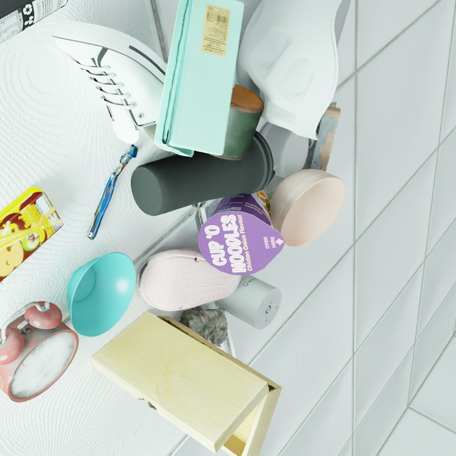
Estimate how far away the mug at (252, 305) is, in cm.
115.0
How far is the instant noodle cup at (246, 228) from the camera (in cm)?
98.9
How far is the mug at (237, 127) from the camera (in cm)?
85.4
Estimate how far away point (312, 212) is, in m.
1.032
